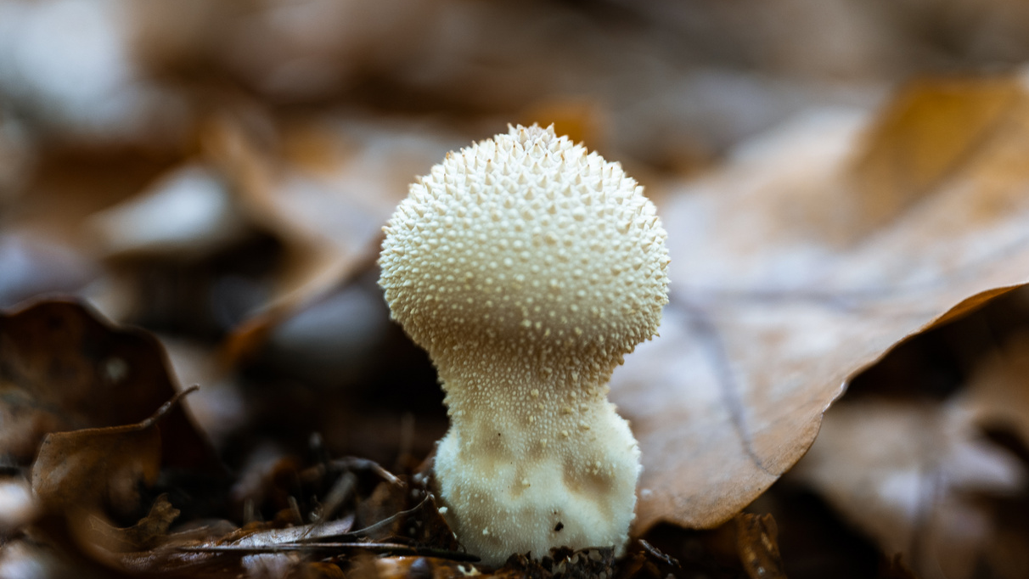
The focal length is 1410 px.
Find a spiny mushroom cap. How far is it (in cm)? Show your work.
Position in the image: (525, 253)
Edge pixels: (383, 242), (666, 264)
Size in pixels = √((666 - 383)² + (264 - 242)²) = 284 px
True size ≈ 2.7 cm
Depth = focal length × true size / size in pixels = 1410 × 2.7 / 284 = 13.4 cm
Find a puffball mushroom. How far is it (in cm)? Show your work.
Position in the image: (528, 333)
Edge pixels: (516, 131), (541, 555)
Size in pixels = √((541 - 516)² + (555 - 131)²) = 425 px
True size ≈ 4.1 cm
Depth = focal length × true size / size in pixels = 1410 × 4.1 / 425 = 13.6 cm
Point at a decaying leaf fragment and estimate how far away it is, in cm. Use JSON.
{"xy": [875, 260], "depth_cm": 18.6}
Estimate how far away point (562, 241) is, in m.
0.131
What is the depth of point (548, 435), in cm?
14.3
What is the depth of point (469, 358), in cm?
13.8
